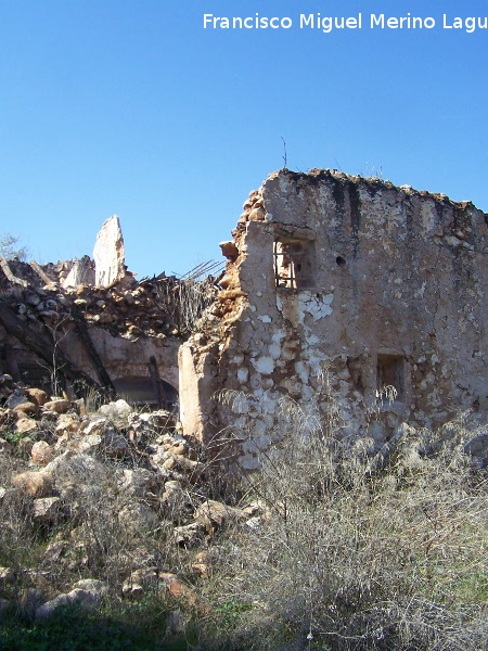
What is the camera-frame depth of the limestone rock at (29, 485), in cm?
648.8
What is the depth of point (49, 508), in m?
6.281
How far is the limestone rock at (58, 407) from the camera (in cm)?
800.8
